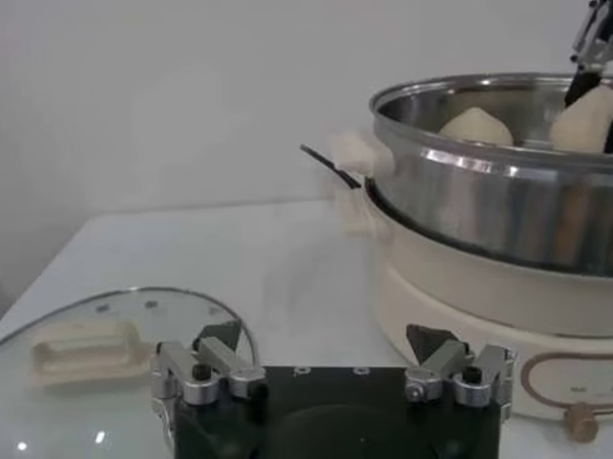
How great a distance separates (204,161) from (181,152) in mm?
36

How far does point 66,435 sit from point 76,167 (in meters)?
0.441

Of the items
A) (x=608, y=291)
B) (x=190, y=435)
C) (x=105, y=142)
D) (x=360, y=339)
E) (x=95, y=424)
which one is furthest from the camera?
(x=105, y=142)

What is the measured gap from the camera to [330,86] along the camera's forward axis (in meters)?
0.603

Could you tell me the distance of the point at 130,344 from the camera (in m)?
0.345

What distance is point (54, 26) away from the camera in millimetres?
542

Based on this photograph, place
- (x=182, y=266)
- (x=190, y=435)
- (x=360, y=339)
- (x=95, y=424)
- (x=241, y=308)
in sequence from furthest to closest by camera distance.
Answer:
(x=182, y=266) → (x=241, y=308) → (x=360, y=339) → (x=95, y=424) → (x=190, y=435)

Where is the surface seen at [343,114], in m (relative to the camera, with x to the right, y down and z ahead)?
(0.057, -0.174, 0.623)

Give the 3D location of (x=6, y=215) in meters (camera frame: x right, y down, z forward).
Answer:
(-0.485, -0.023, 0.655)

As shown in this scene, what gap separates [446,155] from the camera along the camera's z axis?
0.244m

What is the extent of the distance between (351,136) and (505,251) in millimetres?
141

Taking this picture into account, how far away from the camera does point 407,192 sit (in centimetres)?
28.2

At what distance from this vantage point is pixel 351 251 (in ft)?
1.762

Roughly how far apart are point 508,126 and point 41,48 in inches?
23.70

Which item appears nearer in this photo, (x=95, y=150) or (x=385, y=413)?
(x=385, y=413)

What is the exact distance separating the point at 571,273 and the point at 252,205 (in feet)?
1.667

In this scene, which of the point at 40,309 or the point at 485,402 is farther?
the point at 40,309

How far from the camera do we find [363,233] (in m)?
0.324

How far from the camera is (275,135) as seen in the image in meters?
0.632

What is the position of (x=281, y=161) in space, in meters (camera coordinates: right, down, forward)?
(-0.040, -0.107, 0.652)

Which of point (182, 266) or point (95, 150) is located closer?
point (182, 266)

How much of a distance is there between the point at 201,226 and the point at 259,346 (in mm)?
275

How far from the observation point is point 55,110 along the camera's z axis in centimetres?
59.1
